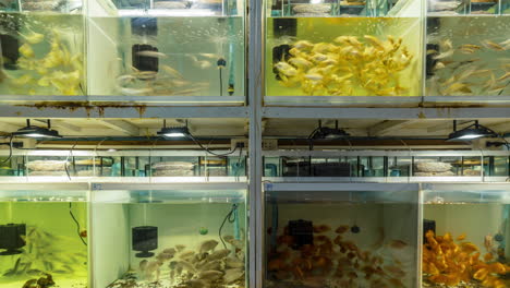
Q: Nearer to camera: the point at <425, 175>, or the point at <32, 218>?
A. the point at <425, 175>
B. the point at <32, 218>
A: B
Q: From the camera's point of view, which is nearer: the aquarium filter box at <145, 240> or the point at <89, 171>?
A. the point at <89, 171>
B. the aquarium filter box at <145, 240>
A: B
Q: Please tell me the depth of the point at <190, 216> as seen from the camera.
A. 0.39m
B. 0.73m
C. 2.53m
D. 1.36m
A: D
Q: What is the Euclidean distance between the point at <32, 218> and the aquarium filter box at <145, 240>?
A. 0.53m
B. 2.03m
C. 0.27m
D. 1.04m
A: A
